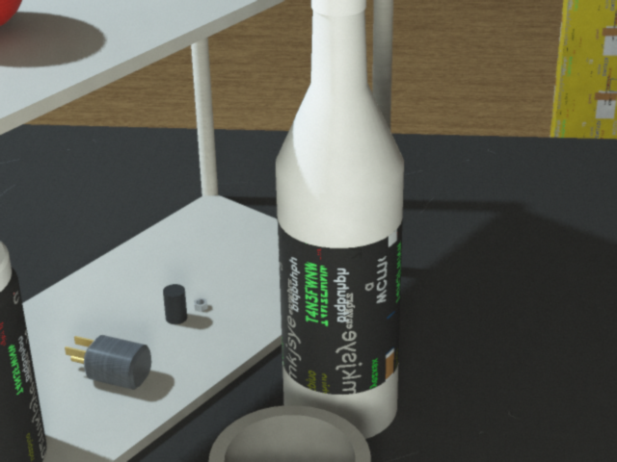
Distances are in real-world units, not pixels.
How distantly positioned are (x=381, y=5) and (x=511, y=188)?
28.6 cm

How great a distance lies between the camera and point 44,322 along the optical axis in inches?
35.24

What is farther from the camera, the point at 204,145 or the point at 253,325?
the point at 204,145

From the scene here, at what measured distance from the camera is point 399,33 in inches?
132.65

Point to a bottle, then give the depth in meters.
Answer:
(340,234), 0.708 meters

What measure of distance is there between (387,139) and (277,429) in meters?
0.19

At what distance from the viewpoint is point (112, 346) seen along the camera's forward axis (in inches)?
32.44

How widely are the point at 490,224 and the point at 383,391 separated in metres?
0.28

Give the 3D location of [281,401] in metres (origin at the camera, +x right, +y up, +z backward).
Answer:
(-0.019, -0.116, -0.828)

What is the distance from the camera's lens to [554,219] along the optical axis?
1020 mm

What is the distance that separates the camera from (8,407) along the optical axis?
716 mm

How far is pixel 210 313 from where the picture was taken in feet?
2.96

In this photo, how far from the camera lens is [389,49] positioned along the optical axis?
0.86 metres

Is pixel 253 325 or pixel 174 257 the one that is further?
pixel 174 257

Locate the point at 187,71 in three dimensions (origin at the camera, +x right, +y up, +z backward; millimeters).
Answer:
(-314, 414, -3179)

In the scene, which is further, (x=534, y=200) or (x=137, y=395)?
(x=534, y=200)

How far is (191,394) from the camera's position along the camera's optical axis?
82.4cm

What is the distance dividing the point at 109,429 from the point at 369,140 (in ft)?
0.86
